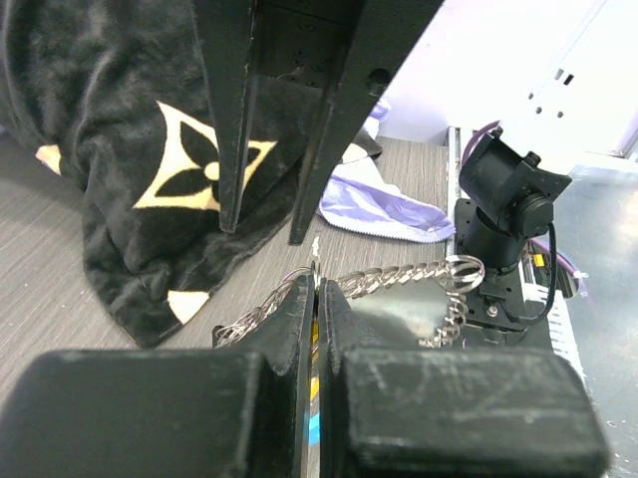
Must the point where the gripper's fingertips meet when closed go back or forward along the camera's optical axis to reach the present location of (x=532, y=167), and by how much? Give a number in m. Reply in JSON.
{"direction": "forward", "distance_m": 0.180}

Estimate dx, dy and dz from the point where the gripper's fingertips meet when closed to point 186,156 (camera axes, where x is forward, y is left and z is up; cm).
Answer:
(23.8, 12.9, 10.0)

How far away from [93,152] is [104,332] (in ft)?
0.590

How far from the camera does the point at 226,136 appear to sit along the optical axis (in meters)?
0.145

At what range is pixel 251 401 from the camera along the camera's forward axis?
1.35 inches

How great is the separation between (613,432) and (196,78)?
499 mm

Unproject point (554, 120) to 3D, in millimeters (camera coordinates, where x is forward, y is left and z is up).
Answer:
(316, -192, 98)

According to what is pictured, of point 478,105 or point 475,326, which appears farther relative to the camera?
point 478,105

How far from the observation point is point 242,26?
0.390 ft

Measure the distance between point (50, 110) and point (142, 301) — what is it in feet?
0.718

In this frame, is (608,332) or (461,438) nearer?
(461,438)

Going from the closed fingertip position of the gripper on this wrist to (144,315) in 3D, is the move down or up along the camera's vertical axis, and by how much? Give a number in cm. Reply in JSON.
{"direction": "down", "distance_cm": 5.5}

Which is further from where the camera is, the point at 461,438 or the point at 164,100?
the point at 164,100

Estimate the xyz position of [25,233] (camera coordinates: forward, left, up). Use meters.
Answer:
(0.469, 0.357, 0.009)

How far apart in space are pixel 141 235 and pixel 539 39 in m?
0.613

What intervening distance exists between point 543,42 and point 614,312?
40.7 centimetres

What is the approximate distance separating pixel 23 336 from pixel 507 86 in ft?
2.390

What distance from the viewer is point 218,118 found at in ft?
0.461

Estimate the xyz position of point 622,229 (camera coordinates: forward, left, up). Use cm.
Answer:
(50.6, -39.7, 1.4)

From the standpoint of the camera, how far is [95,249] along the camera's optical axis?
16.42 inches

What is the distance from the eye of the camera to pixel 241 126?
0.143 m

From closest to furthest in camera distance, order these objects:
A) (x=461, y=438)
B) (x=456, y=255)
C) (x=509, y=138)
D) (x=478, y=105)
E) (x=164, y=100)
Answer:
(x=461, y=438) < (x=509, y=138) < (x=164, y=100) < (x=456, y=255) < (x=478, y=105)

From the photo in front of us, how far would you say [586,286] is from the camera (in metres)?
0.436

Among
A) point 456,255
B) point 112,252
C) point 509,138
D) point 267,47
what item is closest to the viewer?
point 267,47

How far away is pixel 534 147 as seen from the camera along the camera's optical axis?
33.1cm

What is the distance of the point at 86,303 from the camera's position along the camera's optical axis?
40.1cm

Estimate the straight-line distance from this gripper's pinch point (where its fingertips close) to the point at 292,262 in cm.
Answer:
30.3
